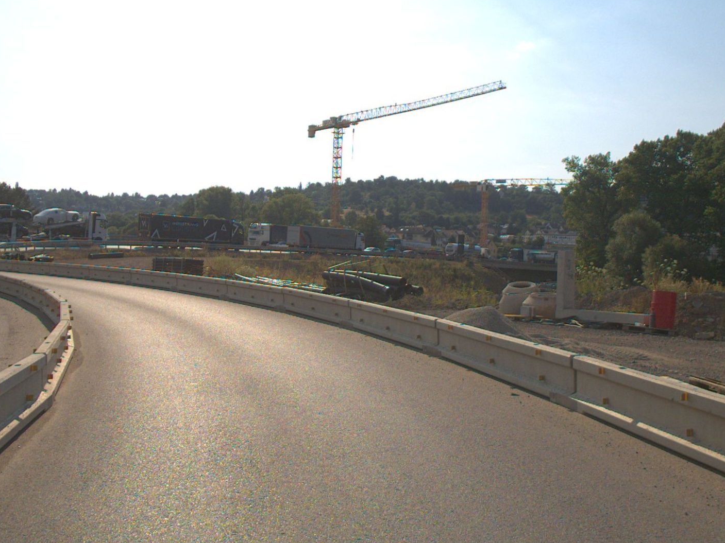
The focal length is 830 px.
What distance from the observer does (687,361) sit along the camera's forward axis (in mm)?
13772

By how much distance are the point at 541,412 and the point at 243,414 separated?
2895 millimetres

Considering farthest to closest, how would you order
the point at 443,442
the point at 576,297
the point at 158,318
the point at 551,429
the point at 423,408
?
1. the point at 576,297
2. the point at 158,318
3. the point at 423,408
4. the point at 551,429
5. the point at 443,442

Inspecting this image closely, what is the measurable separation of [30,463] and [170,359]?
5.71 metres

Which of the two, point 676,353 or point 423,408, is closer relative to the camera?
point 423,408

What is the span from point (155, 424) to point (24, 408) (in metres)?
1.16

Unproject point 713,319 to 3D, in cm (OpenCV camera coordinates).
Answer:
(857, 113, 2054)

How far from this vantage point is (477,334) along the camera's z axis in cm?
1083

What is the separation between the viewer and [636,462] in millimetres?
6225

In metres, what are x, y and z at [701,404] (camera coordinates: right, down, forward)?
(2.54, 0.96, 6.34)

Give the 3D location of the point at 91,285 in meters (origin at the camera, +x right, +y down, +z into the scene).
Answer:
(-9.77, 0.48, 29.82)

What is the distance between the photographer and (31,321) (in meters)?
17.4

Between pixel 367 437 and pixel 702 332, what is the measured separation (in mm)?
15537

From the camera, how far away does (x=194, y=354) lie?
12495 mm

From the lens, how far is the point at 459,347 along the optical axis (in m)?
11.6

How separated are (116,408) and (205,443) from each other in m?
1.92

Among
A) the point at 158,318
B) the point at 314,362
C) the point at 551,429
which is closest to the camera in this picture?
the point at 551,429

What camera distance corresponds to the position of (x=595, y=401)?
7.96 m

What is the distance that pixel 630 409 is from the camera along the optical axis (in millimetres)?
7388

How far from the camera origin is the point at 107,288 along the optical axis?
90.0 ft

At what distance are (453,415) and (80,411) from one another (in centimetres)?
360

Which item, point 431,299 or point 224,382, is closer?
point 224,382

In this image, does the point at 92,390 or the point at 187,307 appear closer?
the point at 92,390
